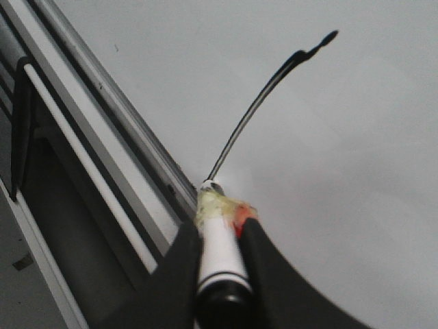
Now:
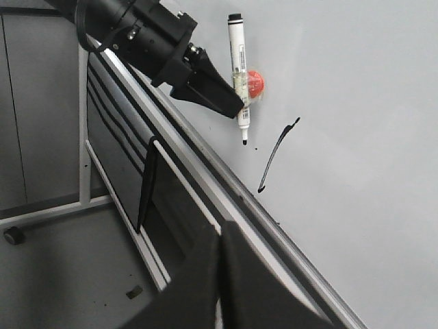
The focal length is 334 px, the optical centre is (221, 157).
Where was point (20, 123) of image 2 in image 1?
out of view
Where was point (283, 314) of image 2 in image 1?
on the gripper
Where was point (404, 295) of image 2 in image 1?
out of view
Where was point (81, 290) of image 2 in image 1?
out of view
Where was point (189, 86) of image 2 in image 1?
out of view
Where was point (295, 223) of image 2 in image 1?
hidden
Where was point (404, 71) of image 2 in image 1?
out of view
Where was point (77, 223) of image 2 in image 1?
out of view
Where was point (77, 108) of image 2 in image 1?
out of view
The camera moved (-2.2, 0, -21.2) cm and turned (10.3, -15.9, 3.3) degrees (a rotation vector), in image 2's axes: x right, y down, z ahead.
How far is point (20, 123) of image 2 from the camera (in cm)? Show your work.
In image 1: out of view, so can't triangulate
Depth: about 96.1 cm
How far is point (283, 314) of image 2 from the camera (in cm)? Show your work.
In image 1: it moves with the camera, so can't triangulate
Depth: about 6.3 cm
